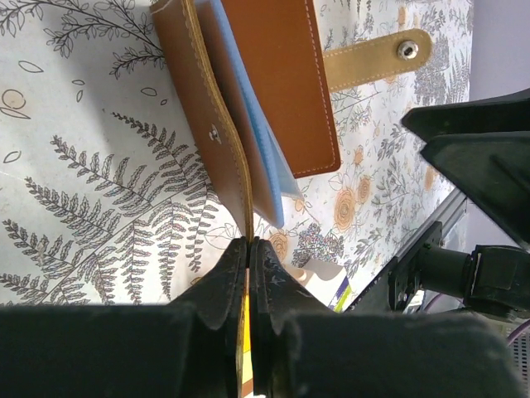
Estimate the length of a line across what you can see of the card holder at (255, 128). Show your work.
True size ≈ 12.9 cm
Edges: (190, 125), (428, 36)
Size in the image = sqrt((428 - 190)^2 + (125 - 36)^2) = 254 px
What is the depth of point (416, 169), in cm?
48.4
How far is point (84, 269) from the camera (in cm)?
16.0
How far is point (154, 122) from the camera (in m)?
0.178
